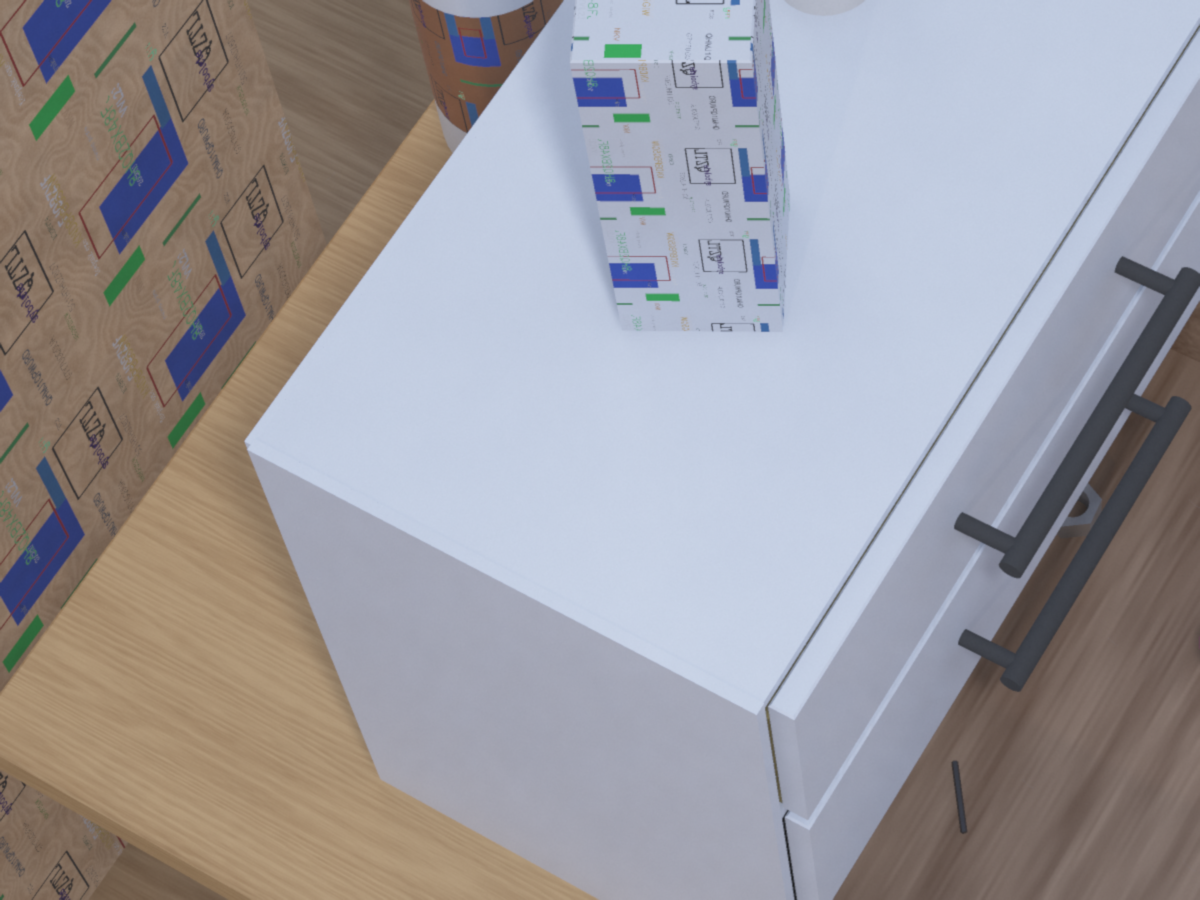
If I'm looking through this camera, how far away is the box seen at column 686, row 159, in feet?
=> 4.4 feet
Say the depth of point column 1037, row 632. Measure in feet.
=> 5.2 feet
If you measured from the camera, would point column 245, row 509 or point column 110, row 167 be closer?
=> Point column 245, row 509
